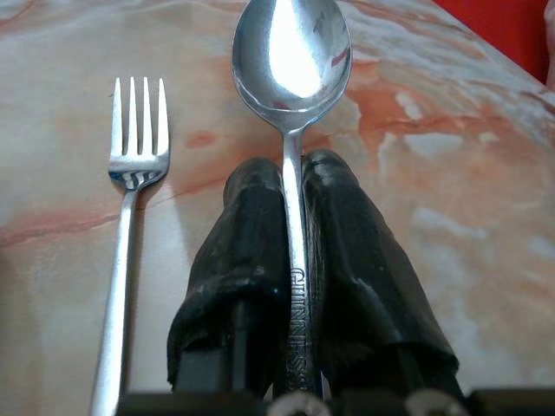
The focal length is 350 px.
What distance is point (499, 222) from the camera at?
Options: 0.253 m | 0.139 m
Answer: 0.139 m
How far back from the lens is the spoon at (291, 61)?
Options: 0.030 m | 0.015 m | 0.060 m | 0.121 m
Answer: 0.121 m
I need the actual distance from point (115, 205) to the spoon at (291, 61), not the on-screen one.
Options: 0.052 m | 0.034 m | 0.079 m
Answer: 0.079 m
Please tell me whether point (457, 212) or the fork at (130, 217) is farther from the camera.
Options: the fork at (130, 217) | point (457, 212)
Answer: point (457, 212)
